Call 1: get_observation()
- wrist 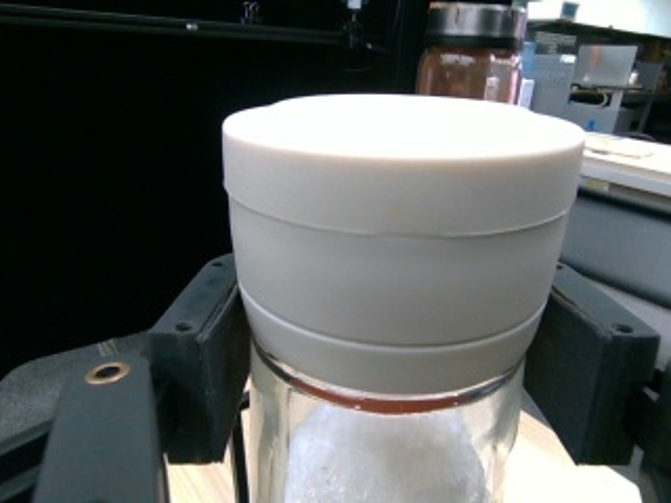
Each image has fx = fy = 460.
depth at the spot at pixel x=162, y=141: 1.32 m
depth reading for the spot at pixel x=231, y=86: 1.37 m
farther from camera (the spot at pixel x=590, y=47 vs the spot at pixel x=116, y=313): The spot at pixel x=590, y=47
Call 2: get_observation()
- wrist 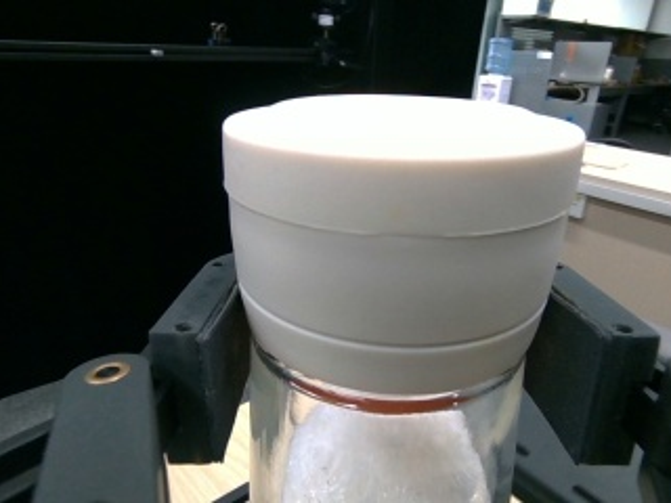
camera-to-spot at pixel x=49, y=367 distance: 1.34 m
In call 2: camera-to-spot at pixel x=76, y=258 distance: 1.28 m
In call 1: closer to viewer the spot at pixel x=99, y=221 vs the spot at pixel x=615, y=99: The spot at pixel x=99, y=221
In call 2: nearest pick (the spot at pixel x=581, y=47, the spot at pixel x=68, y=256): The spot at pixel x=68, y=256
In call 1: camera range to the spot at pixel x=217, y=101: 1.36 m
